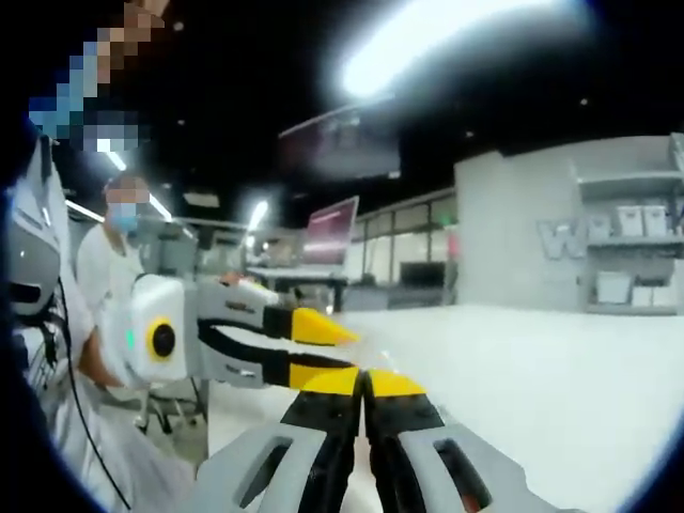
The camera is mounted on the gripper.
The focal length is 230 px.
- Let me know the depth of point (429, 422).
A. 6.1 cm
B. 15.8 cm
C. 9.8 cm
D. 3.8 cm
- A. 6.1 cm
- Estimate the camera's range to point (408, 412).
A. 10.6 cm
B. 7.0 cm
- B. 7.0 cm
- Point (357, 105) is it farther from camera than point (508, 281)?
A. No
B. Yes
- A. No
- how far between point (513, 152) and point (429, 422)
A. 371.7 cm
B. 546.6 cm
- A. 371.7 cm
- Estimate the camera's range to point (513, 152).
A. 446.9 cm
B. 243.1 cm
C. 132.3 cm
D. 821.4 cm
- B. 243.1 cm
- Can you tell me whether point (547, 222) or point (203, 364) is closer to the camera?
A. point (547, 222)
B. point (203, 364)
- B. point (203, 364)
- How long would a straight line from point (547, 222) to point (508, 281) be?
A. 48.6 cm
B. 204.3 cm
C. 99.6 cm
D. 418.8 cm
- C. 99.6 cm
